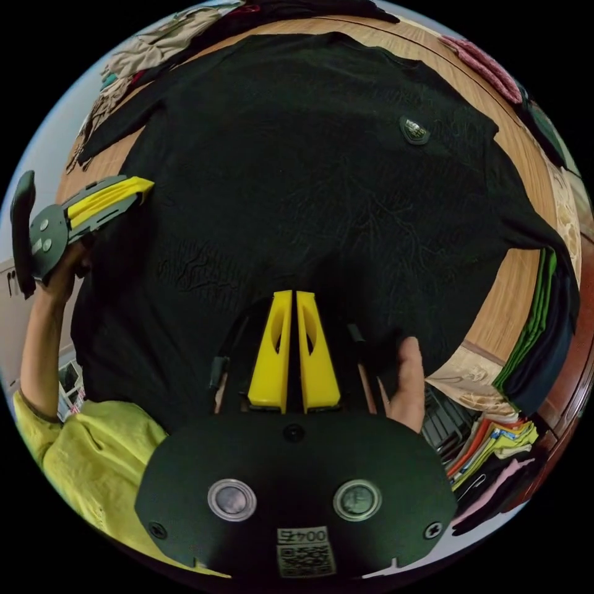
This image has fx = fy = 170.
Check which of the spot at pixel [448, 294] and the spot at pixel [175, 239] is farther from the camera.
(A) the spot at pixel [175, 239]
(B) the spot at pixel [448, 294]
-> A
Compute the depth of the spot at pixel [235, 195] in camera coordinates.
(A) 20 cm
(B) 7 cm
(C) 11 cm
-> A
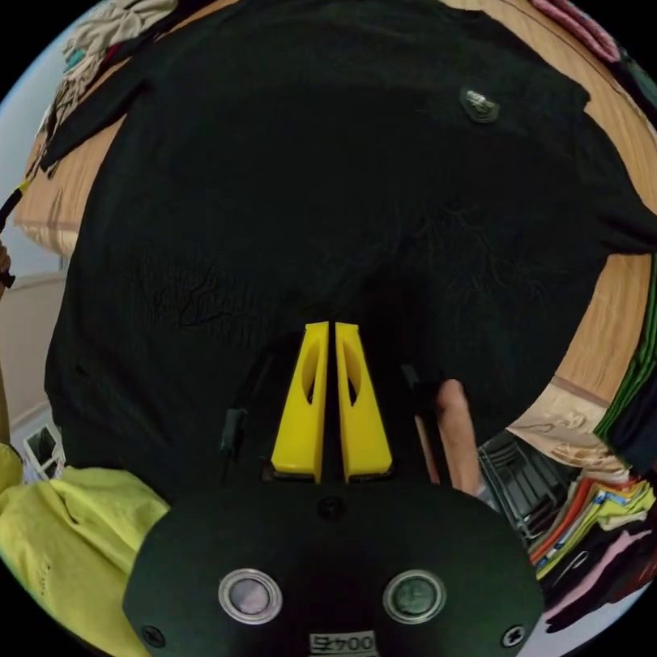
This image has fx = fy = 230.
Compute the depth of the spot at pixel [425, 362] in camera coordinates.
(A) 32 cm
(B) 65 cm
(C) 46 cm
(D) 23 cm
-> D
